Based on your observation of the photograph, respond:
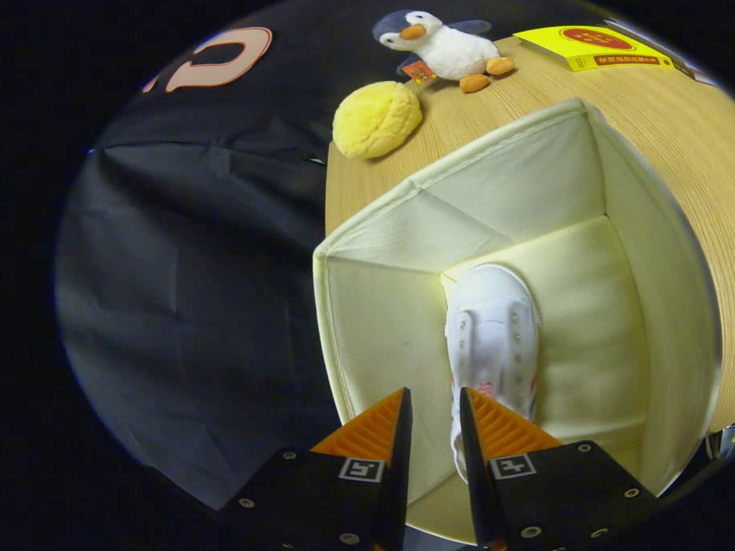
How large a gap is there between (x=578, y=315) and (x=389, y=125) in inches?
14.36

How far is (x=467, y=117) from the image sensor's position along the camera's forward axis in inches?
11.57

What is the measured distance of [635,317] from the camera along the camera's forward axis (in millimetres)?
125

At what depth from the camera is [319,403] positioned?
0.718m

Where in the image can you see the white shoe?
[493,333]

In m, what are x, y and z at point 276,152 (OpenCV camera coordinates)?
(-0.326, -0.456, 0.733)

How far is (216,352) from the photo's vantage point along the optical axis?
600 mm

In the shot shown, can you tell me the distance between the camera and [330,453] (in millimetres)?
75

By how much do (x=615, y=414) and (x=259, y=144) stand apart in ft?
3.404

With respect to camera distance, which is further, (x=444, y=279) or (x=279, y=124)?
(x=279, y=124)

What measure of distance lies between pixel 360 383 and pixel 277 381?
2.069 feet

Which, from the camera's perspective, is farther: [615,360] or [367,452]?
[615,360]

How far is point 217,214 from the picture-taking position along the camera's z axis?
71.9 cm

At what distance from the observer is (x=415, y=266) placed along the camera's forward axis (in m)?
0.232

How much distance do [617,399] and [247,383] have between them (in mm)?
781

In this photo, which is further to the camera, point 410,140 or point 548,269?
point 410,140

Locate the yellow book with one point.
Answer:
(593,47)

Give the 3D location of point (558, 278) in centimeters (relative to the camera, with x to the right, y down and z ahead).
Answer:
(16.5, 0.1, 18.3)

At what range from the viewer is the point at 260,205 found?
2.562 ft

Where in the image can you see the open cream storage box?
(668, 309)
